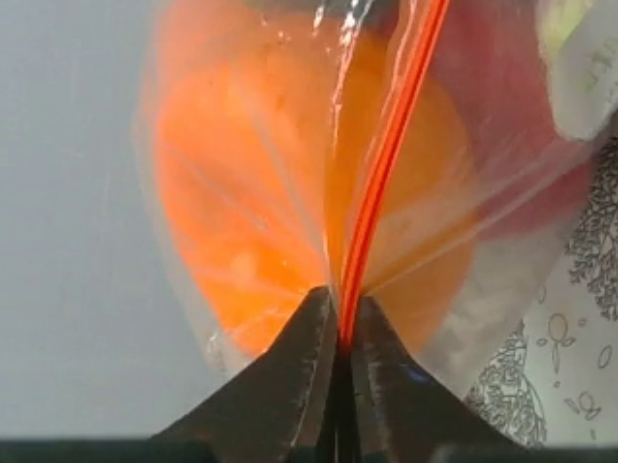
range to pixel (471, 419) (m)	0.081
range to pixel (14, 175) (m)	0.383
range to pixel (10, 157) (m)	0.380
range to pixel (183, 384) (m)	0.469
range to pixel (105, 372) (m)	0.448
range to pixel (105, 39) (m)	0.370
